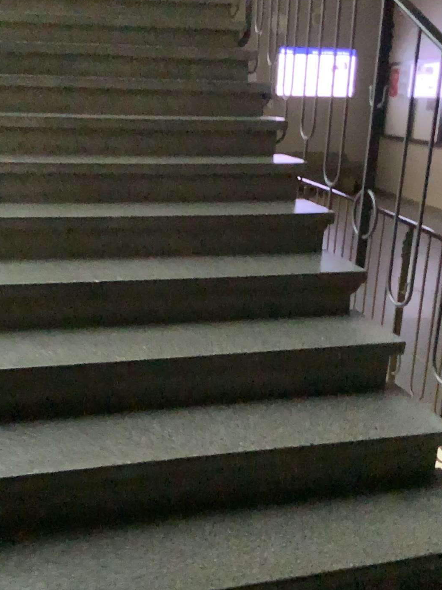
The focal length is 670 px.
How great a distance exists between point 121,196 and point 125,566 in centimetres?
153

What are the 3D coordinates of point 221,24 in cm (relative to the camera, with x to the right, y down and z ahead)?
(0, -150, 377)

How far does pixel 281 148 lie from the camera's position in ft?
9.96

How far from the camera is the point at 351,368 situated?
221 centimetres

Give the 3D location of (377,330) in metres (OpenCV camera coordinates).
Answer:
(0.52, 0.12, 2.29)

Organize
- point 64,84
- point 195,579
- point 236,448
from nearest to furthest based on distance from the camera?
point 195,579
point 236,448
point 64,84

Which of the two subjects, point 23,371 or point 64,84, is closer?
point 23,371

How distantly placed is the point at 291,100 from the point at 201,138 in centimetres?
43

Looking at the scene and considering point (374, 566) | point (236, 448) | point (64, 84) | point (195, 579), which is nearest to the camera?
point (195, 579)

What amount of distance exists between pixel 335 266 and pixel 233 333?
56cm

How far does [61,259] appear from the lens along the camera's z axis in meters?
2.37

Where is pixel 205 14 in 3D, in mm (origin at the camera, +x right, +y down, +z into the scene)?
(-92, -1587, 3839)

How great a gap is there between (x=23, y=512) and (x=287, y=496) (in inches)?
27.9

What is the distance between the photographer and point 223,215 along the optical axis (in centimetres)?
260

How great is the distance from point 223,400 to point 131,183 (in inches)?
43.0

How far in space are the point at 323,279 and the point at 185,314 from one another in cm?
51

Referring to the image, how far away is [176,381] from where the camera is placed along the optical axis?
2.03 m

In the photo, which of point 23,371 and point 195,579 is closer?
point 195,579

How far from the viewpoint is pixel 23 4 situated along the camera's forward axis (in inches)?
146

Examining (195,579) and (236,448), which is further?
(236,448)

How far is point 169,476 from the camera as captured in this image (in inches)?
69.1

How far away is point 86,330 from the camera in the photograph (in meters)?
2.13

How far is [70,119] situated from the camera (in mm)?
2989
